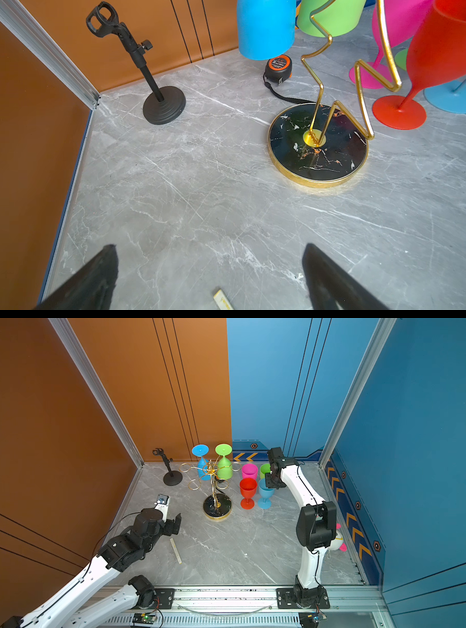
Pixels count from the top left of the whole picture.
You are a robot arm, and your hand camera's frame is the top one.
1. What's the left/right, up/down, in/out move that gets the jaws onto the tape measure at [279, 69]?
To get to the tape measure at [279, 69]: 0.148 meters to the right, 0.044 meters up and 0.378 meters forward.
